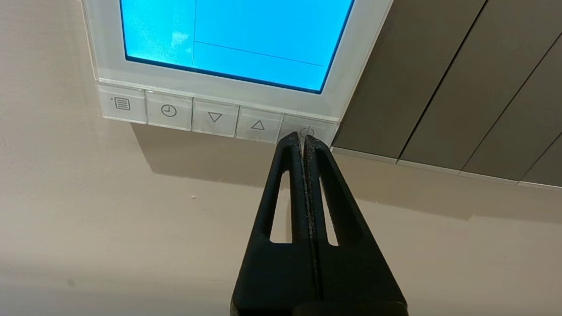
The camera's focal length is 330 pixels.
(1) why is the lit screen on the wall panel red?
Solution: it's not red, the screen is bright blue.
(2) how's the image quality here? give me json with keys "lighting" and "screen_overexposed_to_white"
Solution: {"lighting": "indoor, with soft shadows on the wall", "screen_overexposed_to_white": false}
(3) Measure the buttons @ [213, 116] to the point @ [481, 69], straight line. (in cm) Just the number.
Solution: 9
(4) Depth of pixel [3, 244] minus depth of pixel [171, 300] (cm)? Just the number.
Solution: -5
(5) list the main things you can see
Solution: wall panel with screen, row of buttons, gripper fingers, grey panels, wall
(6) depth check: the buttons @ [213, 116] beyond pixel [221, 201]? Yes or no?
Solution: no
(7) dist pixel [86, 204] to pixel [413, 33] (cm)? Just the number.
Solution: 18
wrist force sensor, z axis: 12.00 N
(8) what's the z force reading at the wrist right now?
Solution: 12.00 N
